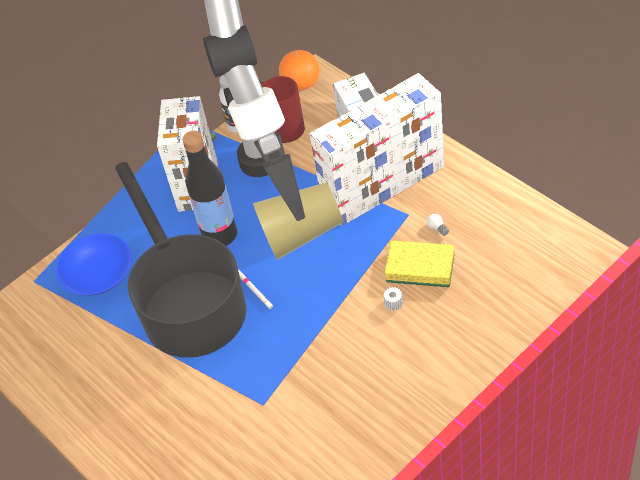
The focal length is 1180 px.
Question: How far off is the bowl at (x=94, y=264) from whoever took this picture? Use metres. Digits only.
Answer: 1.95

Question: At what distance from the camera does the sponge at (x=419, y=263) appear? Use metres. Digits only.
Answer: 1.84

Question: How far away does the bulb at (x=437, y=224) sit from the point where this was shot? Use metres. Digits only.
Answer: 1.90

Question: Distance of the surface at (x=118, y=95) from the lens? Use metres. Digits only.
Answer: 3.27

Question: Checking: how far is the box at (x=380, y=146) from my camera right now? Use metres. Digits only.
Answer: 1.86

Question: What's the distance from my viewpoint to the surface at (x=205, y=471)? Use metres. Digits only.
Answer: 1.69

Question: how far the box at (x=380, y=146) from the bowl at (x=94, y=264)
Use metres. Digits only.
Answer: 0.51

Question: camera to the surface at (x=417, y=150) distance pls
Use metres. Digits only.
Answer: 1.93

